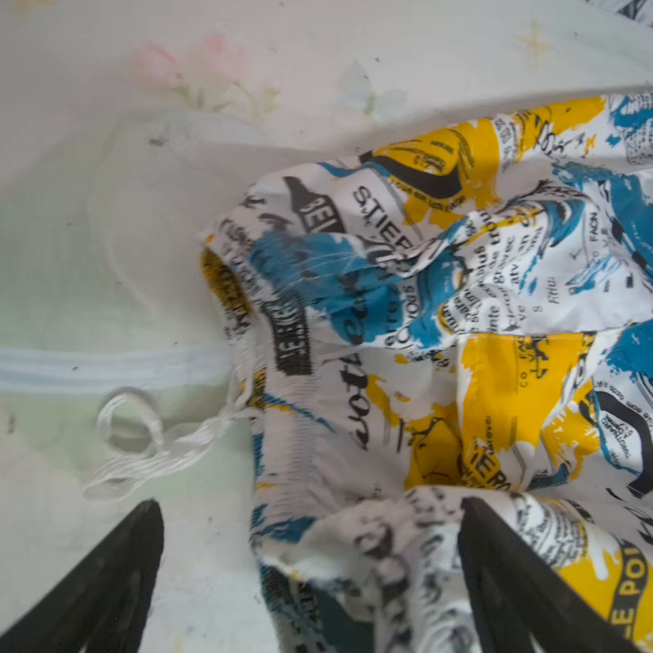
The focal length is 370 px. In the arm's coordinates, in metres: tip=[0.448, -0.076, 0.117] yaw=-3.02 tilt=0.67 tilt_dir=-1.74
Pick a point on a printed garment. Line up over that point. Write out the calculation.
Printed garment: at (509, 300)
Going straight down, the gripper lands at: (270, 461)
Offset right in the image ≈ 0.118 m
Offset up in the image ≈ 0.072 m
Image right, in the arm's axes = (cos(yaw), sin(yaw)) = (cos(-3.02), sin(-3.02)) = (-0.993, -0.121)
Image up, in the arm's axes = (-sin(yaw), cos(yaw)) = (0.121, -0.993)
Move = offset right · image right + offset up · image up = 0.118 · (-0.993, -0.121) + 0.072 · (0.121, -0.993) = (-0.108, -0.086) m
Target = tip + move = (0.448, -0.076) + (-0.108, -0.086) = (0.340, -0.162) m
Distance to move = √((-0.108)² + (-0.086)²) = 0.138 m
Lined up to begin with (within 0.02 m)? 0.138 ≥ 0.02, so no
